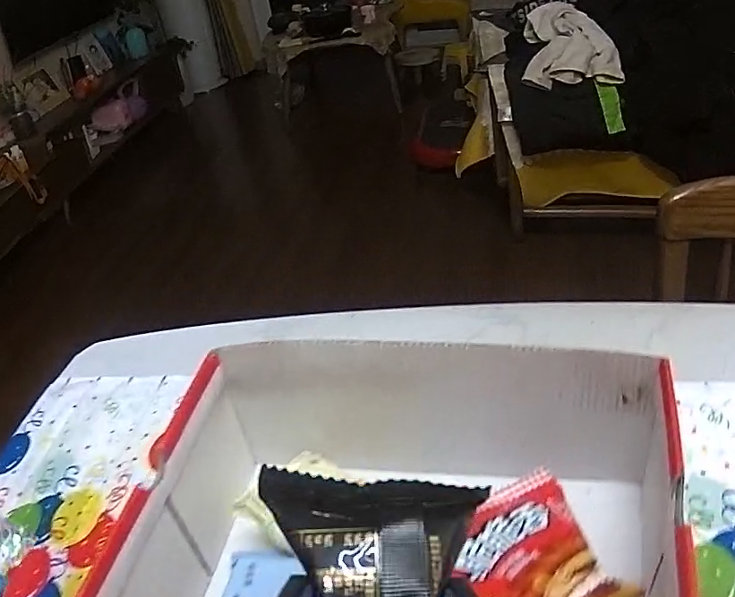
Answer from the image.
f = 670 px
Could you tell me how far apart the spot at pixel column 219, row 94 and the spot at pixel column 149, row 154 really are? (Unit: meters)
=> Best guess: 1.047 meters.
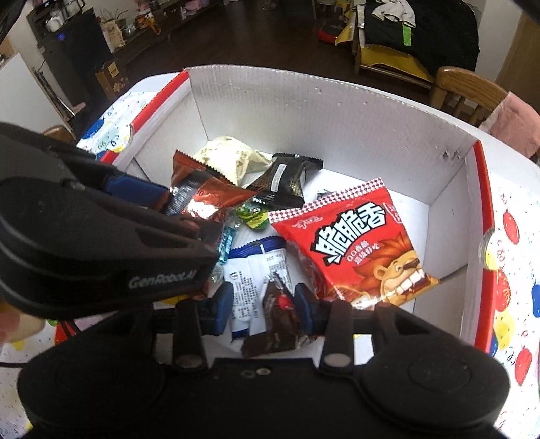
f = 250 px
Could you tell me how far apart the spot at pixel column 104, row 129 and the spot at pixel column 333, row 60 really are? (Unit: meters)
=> Best guess: 1.919 meters.
